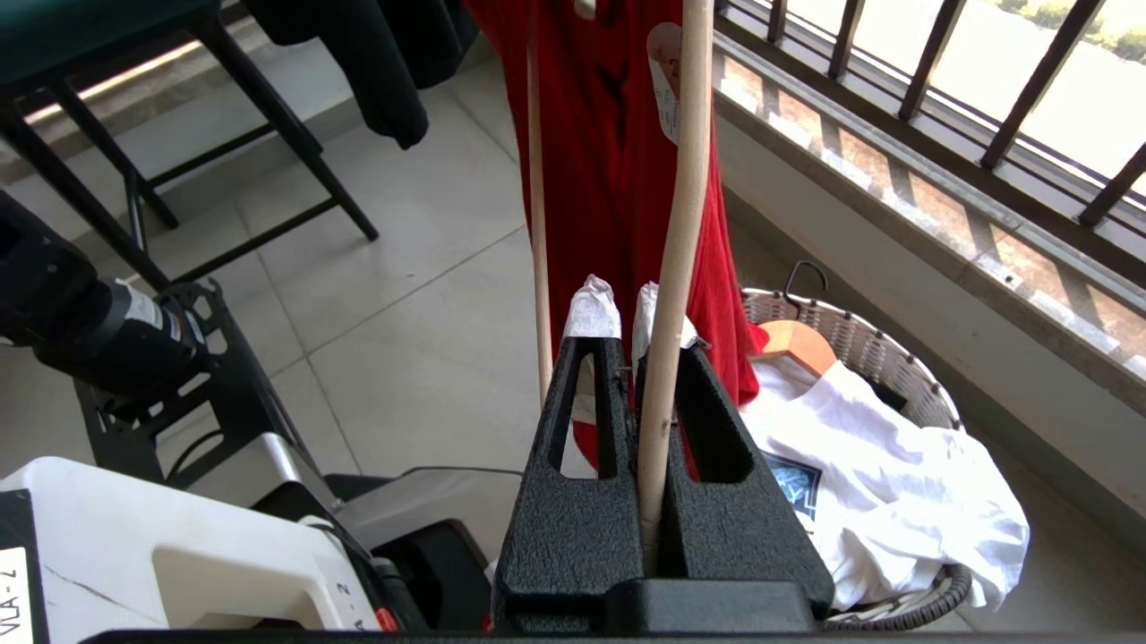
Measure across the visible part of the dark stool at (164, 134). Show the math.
True size: about 38.0 cm
Edges: (68, 202), (258, 70)
Size in the image = sqrt((258 - 68)^2 + (202 - 70)^2) = 231 px
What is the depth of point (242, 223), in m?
1.415
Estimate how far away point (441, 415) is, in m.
1.053
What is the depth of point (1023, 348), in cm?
74.3
